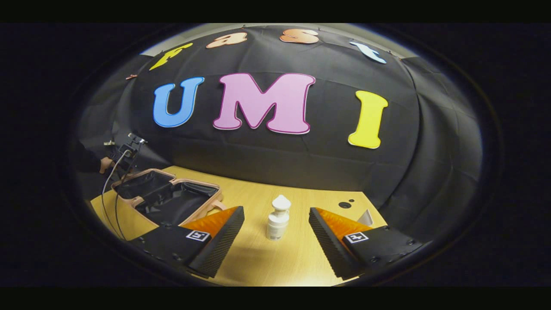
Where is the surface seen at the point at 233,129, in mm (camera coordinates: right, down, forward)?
(-172, -163, 488)

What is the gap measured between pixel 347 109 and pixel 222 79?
519 mm

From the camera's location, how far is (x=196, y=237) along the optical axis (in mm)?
61

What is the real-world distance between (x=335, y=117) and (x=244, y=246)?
554mm

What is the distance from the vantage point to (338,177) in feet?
1.78

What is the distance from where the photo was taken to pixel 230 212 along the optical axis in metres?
0.13

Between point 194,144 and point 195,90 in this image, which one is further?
point 194,144

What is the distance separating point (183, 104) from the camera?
0.44m

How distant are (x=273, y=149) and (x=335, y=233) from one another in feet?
1.50

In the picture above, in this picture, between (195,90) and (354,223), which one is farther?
(195,90)

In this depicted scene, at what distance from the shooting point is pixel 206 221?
0.10 meters

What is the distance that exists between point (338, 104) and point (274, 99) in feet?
0.80

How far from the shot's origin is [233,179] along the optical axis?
0.62 metres

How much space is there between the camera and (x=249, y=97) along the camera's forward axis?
416mm

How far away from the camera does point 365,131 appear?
0.42 metres

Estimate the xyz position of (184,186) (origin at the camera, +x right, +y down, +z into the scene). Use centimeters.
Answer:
(-38.2, 9.8, 43.0)

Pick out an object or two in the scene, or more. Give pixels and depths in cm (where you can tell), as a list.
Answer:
- yellow wooden table (258,262)
- white skin care bottle (277,219): 24.8 cm
- pink suitcase (165,195)

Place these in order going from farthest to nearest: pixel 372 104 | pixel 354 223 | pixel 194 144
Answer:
pixel 194 144
pixel 372 104
pixel 354 223
